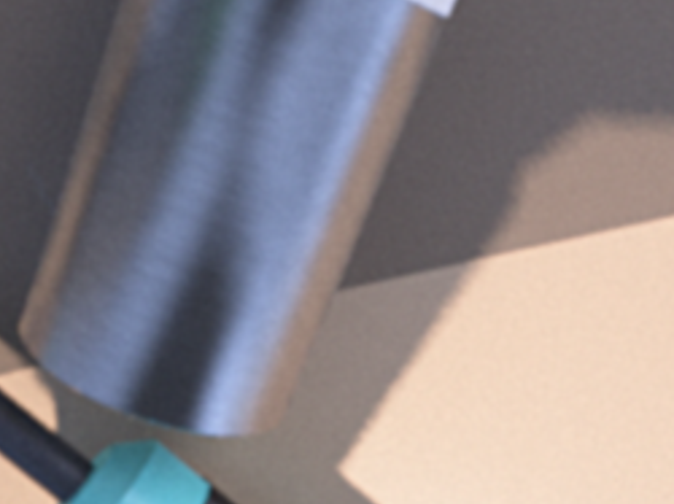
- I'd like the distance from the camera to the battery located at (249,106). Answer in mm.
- 80 mm
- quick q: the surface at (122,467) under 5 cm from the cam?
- no
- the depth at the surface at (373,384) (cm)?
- 11 cm
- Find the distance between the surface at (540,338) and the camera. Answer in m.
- 0.11 m
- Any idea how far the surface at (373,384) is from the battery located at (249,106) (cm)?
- 4 cm
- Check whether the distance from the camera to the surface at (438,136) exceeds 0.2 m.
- no
